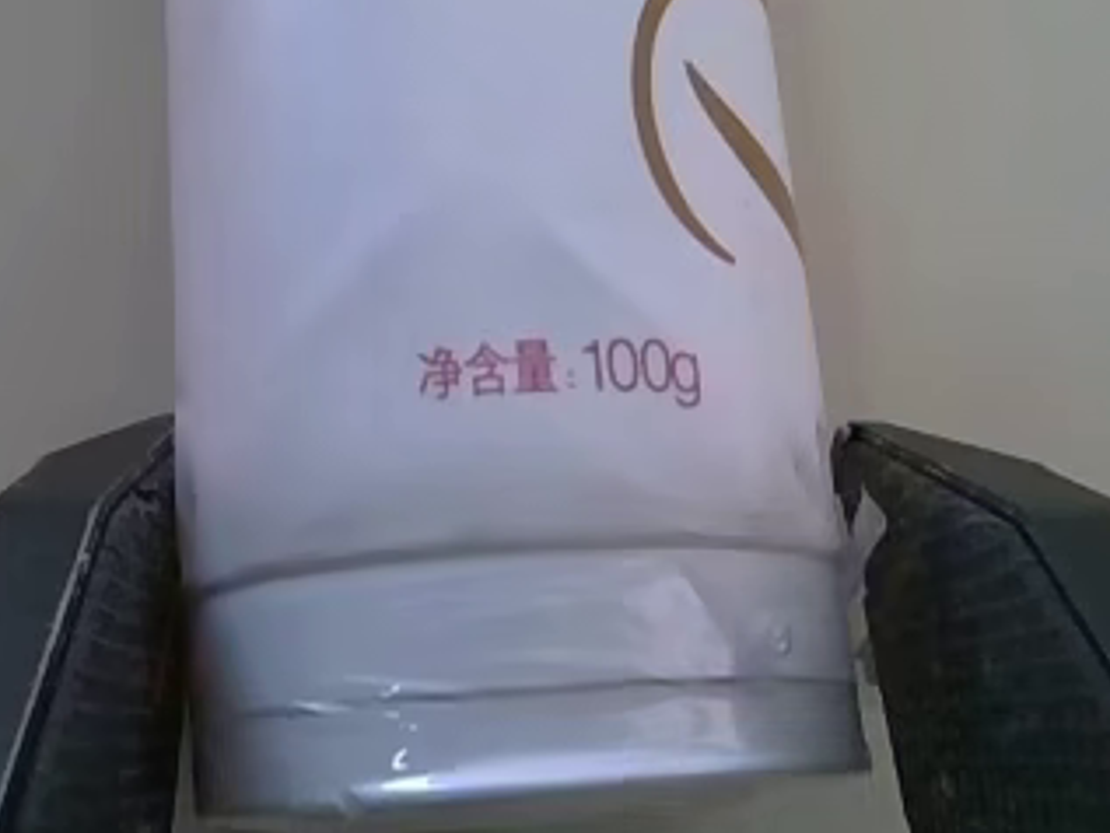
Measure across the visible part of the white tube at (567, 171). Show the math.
Actual size: about 4.3 cm
Opposite edges: (176, 193), (787, 159)
Apparent size = sqrt((787 - 176)^2 + (193 - 159)^2) = 612 px
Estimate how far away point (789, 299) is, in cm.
9.5
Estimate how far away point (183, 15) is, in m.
0.10
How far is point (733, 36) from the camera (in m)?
0.10
